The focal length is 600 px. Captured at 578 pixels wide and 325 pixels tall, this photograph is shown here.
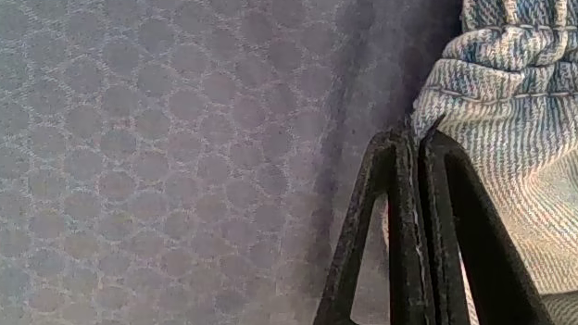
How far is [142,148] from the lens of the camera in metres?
0.123

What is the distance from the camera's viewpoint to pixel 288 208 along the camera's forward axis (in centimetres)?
13.6

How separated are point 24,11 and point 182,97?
31 mm

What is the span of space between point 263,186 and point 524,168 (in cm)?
5.5

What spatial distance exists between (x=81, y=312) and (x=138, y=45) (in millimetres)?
57

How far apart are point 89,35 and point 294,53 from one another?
1.52 inches

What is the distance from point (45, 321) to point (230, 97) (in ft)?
0.197

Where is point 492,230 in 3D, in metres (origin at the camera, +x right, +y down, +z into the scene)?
(0.033, 0.011, 0.095)

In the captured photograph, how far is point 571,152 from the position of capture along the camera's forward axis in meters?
0.128

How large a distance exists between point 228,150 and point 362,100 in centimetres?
3.1

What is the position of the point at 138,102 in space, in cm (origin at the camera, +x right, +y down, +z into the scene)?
(-2.9, -1.2, 12.1)

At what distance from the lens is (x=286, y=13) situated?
0.399ft

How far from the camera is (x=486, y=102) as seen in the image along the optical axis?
0.118 metres

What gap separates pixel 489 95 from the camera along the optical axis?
117 mm

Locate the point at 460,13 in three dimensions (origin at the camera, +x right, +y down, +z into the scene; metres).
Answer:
(0.039, -0.034, 0.133)

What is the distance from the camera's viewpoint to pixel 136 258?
130 mm

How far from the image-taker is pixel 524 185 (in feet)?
0.401

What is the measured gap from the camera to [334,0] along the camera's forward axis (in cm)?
12.4
